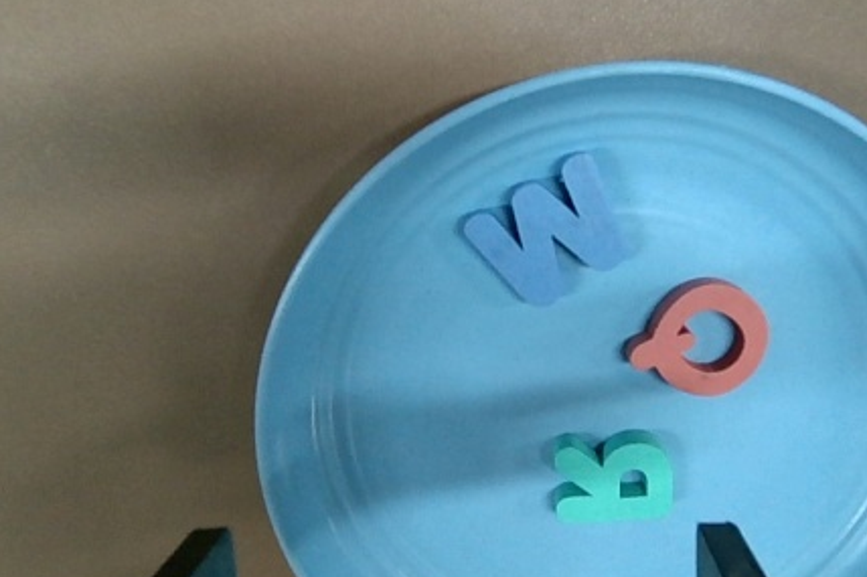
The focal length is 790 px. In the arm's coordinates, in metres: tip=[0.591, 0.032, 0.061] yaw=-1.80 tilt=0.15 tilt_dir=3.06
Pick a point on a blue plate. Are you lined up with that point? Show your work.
Blue plate: at (418, 389)
Going straight down, the gripper lands at: (473, 404)
Gap right in the picture ≈ -0.016 m
Gap up in the picture ≈ 0.006 m
Picture right, in the arm's axes = (cos(yaw), sin(yaw)) = (cos(-1.80), sin(-1.80)) = (-0.227, -0.974)
Picture up, in the arm's axes = (-sin(yaw), cos(yaw)) = (0.974, -0.227)
Move = gap right * picture right + gap up * picture up = -0.016 * (-0.227, -0.974) + 0.006 * (0.974, -0.227) = (0.009, 0.014) m
Goal = tip + move = (0.591, 0.032) + (0.009, 0.014) = (0.600, 0.046) m
Distance to move = sqrt(0.009^2 + 0.014^2) = 0.017 m
Lined up (within 0.02 m)? 0.017 < 0.02, so yes
